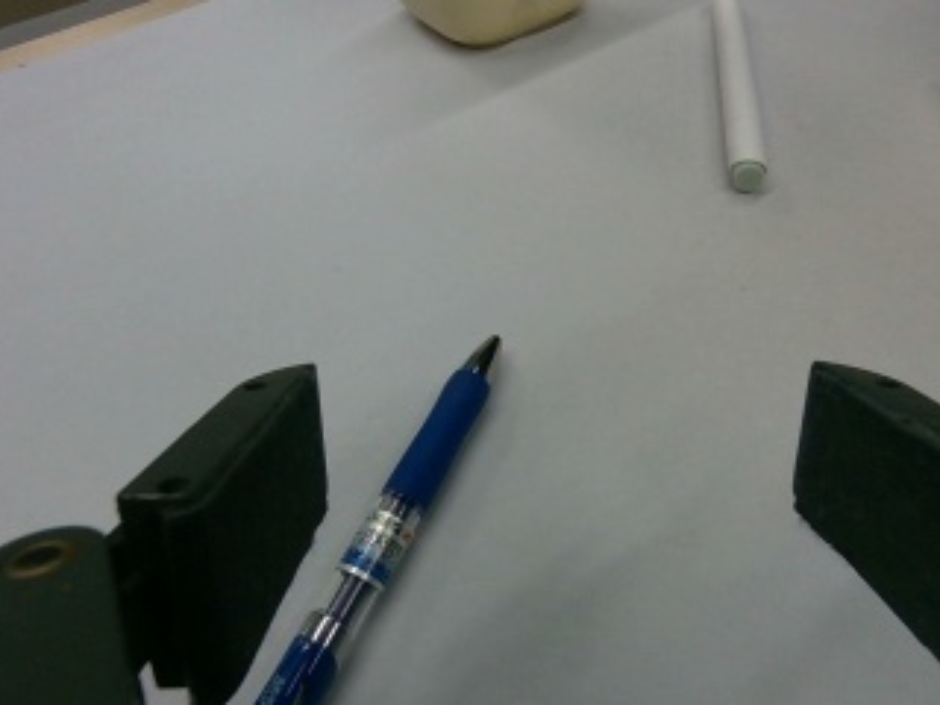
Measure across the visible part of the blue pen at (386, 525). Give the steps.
Real span ≈ 1.1 cm
Endpoints: (370, 516), (410, 540)
Apparent span = √((410 - 370)² + (540 - 516)²) = 47 px
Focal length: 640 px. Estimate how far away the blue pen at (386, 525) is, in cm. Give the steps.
Depth = focal length · real span / apparent span = 640 · 1.1 / 47 = 15.0 cm
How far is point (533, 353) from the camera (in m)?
0.185
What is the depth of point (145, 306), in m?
0.213
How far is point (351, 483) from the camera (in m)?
0.164
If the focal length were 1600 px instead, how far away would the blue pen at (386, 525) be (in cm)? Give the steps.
Depth = focal length · real span / apparent span = 1600 · 1.1 / 47 = 37.4 cm
